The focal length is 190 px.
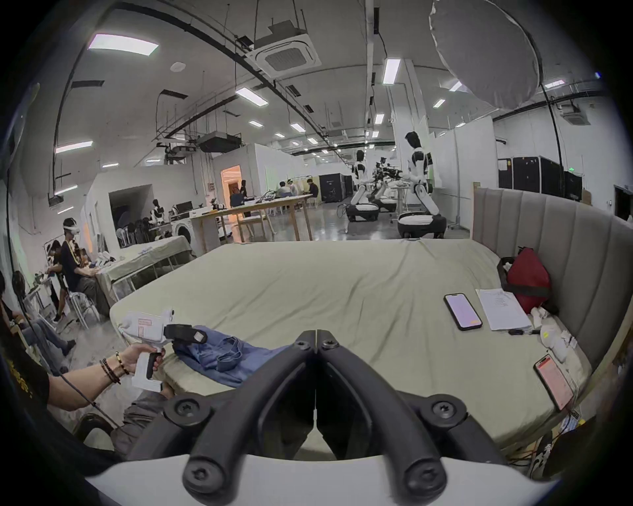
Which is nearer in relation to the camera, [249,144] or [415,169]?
[415,169]

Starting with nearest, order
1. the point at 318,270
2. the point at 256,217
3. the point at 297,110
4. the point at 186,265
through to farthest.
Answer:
the point at 318,270
the point at 186,265
the point at 256,217
the point at 297,110

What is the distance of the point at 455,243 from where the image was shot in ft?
3.089

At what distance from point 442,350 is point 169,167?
8.882 m

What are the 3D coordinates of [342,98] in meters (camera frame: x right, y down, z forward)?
(1.115, -6.801, 6.358)

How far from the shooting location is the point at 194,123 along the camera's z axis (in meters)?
5.336

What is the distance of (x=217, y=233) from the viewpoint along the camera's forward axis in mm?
2988

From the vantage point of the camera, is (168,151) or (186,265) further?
(168,151)

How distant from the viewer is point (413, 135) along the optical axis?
2028 mm

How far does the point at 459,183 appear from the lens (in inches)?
97.51

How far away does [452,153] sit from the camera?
2.434 m

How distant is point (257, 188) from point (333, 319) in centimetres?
742.5

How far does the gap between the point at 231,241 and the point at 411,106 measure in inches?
254.91

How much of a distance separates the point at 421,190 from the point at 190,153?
8595mm

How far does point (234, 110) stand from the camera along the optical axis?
20.217ft

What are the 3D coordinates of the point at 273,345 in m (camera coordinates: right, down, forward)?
(-0.112, 0.237, 0.437)

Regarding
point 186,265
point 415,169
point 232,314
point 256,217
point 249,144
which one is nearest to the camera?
point 232,314

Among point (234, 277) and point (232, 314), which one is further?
point (234, 277)

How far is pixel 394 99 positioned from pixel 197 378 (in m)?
7.049

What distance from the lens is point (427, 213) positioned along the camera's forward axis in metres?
2.346

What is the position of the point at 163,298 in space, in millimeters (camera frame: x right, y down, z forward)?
(-763, 224, 706)

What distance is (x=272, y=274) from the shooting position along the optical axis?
2.815 feet

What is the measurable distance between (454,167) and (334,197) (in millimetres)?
5996
